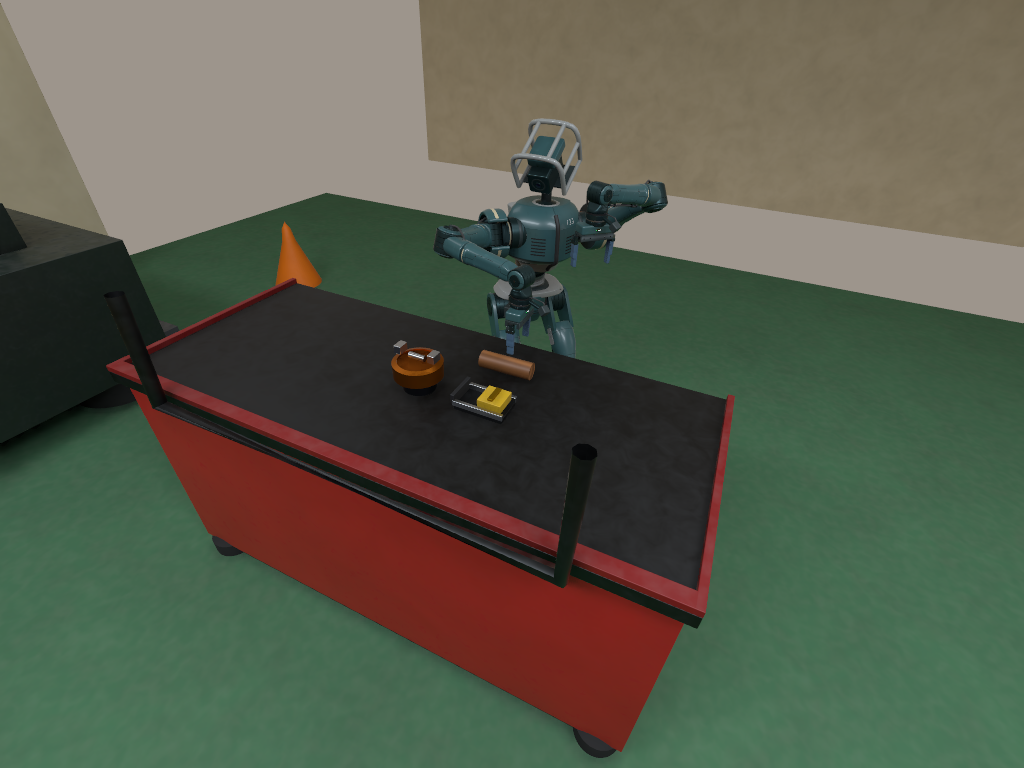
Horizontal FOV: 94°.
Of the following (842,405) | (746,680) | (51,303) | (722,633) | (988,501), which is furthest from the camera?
(842,405)

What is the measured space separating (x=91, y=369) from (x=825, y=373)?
13.857 feet

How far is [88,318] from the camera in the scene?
2.293 m

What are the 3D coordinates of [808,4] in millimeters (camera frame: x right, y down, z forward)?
(3174, -4063, 5116)

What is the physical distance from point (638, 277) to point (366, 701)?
3784mm

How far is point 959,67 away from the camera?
16.064 ft

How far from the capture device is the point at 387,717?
1485 mm

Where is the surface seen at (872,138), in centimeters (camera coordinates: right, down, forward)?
(412.2, -280.7, 546.4)

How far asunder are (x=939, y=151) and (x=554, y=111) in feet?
14.945

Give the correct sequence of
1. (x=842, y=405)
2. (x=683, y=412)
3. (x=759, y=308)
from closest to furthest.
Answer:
1. (x=683, y=412)
2. (x=842, y=405)
3. (x=759, y=308)

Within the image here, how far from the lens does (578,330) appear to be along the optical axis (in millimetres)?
3496

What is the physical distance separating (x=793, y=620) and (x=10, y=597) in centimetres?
288.5

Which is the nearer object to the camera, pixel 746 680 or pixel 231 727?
pixel 231 727

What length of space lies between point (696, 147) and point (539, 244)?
5658 millimetres

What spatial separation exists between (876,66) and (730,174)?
5.499 ft

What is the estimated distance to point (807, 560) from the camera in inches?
78.59

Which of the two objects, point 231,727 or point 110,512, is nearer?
point 231,727

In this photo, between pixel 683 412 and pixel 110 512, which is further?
pixel 110 512

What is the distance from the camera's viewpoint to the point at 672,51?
5.817 m

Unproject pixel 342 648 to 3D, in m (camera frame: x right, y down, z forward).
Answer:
(-0.583, 0.910, 1.645)

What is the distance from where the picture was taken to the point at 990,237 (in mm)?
5484

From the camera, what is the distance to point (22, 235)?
232.8 centimetres

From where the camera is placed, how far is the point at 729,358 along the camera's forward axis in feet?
10.697
